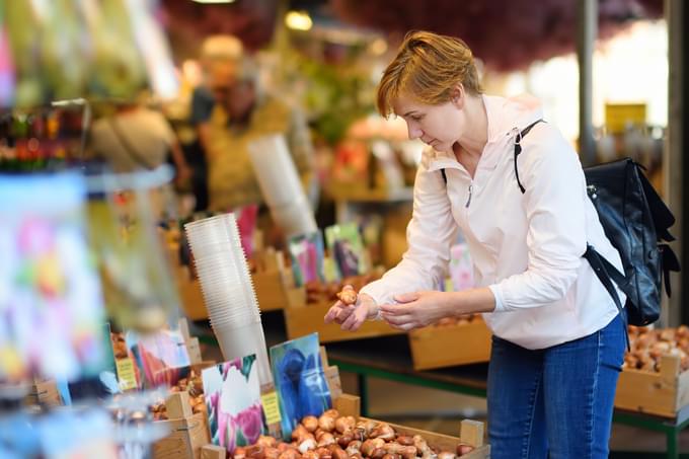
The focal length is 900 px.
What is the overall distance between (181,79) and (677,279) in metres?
4.47

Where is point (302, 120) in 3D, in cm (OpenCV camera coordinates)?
(-23, -59, 484)

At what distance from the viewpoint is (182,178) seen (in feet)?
18.1

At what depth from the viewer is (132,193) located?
3.55 metres

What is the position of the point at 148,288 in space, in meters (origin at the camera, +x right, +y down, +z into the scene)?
(-0.51, 0.15, 2.35)

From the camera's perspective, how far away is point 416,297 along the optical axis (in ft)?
6.11

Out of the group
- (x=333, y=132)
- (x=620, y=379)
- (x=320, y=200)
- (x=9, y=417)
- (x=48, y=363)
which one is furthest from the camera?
(x=333, y=132)

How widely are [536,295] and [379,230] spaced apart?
557 cm

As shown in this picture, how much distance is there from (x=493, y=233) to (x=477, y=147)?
189 mm

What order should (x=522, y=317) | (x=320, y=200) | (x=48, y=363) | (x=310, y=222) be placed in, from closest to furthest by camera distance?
(x=48, y=363) → (x=522, y=317) → (x=310, y=222) → (x=320, y=200)

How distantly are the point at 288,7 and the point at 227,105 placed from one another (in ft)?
8.96

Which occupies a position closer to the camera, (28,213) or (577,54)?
(28,213)

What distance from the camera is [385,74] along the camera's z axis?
189cm

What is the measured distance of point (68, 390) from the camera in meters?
1.93

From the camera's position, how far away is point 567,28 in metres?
5.06

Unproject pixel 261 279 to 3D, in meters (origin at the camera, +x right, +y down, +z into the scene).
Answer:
(-0.31, 0.19, 3.40)

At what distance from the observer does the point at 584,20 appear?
158 inches

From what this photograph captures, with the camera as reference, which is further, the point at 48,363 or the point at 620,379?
the point at 620,379

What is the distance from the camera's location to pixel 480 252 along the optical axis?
1.98m

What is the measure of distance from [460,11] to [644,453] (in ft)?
9.14

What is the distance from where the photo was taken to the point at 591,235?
1.92m

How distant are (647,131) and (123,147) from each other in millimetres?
2748

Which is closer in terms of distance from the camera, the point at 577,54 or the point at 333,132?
the point at 577,54
